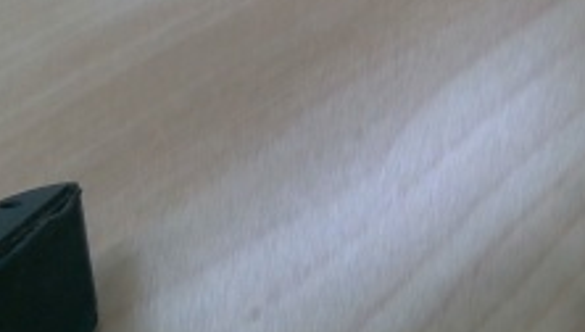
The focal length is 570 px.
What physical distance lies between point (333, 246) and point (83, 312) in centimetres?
4.3

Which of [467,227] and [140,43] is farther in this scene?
[140,43]

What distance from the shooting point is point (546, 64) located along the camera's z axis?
12.0 centimetres

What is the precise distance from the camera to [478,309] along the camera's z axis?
0.097 metres

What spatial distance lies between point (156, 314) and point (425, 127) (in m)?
0.062

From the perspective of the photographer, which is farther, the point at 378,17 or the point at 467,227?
the point at 378,17

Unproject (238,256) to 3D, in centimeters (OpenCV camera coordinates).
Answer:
(-1.0, 1.6, 10.3)

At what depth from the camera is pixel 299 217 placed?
0.347 ft

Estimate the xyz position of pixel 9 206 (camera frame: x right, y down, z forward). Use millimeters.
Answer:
(-38, 6, 79)

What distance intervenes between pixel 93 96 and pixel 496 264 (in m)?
0.085

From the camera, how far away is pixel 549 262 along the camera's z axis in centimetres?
10.0

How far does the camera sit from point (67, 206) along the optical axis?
8.1 cm

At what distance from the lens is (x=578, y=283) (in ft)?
0.323

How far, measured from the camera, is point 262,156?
0.112 m

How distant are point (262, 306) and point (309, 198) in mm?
22

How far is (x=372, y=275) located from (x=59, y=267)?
2.01 inches

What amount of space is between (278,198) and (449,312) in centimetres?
3.7

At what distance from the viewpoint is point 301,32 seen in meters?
0.125

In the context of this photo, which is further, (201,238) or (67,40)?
(67,40)

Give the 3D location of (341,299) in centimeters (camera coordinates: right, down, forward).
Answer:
(0.9, 2.3, 9.8)

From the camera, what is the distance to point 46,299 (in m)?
0.075
